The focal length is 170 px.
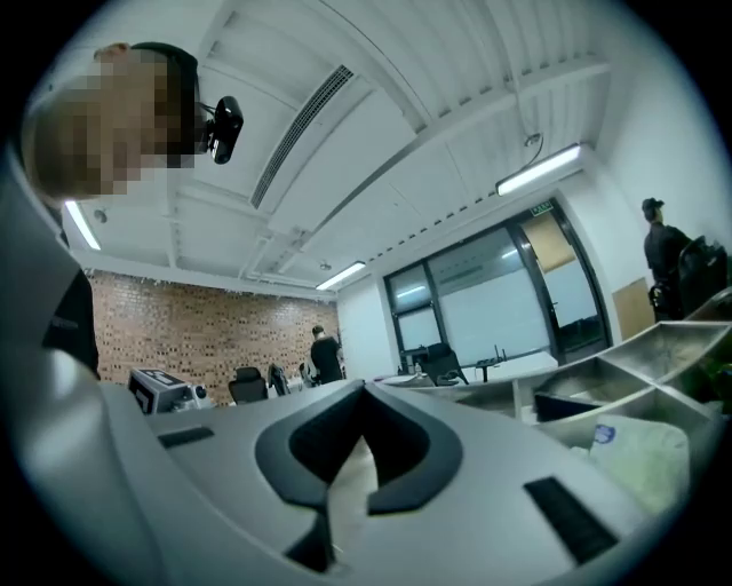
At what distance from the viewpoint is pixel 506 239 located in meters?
2.378

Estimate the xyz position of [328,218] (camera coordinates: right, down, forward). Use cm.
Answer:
(-45.6, -91.2, 201.8)

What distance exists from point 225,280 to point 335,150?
113.63 inches

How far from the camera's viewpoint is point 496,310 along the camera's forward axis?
7.823ft

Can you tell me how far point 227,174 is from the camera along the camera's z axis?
1201mm

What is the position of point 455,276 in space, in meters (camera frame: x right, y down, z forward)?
(1.631, -0.276, 2.911)

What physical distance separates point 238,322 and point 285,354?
106.2 cm

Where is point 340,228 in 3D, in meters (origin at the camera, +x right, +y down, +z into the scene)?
(-0.375, -0.936, 2.448)

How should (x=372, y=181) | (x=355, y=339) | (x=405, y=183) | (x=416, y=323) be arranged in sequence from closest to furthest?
(x=372, y=181)
(x=405, y=183)
(x=416, y=323)
(x=355, y=339)

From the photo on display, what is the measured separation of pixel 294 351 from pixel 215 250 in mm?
2328

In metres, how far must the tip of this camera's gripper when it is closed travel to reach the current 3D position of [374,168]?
1.594

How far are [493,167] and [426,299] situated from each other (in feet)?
7.898

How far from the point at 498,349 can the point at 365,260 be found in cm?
293.3

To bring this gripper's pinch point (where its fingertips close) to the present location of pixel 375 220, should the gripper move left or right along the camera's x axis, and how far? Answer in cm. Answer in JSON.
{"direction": "right", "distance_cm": 15.5}

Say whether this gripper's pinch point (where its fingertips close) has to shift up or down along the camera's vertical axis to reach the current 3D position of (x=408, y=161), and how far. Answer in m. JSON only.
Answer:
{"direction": "up", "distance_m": 1.229}

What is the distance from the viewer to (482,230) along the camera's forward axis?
8.653ft

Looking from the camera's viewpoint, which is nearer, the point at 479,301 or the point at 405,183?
the point at 405,183

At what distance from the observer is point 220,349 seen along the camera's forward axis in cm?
225.3

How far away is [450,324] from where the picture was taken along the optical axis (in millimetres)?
2843

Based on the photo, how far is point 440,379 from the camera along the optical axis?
1651mm

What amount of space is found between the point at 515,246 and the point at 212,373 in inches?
208.64

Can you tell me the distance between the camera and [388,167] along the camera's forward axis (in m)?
1.393

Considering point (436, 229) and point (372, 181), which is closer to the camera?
point (372, 181)

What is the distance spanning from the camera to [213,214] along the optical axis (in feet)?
5.147

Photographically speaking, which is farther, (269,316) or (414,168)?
(269,316)

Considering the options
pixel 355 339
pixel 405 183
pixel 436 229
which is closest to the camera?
pixel 405 183

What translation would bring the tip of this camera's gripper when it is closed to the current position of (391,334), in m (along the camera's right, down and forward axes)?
(0.537, 0.825, 3.321)
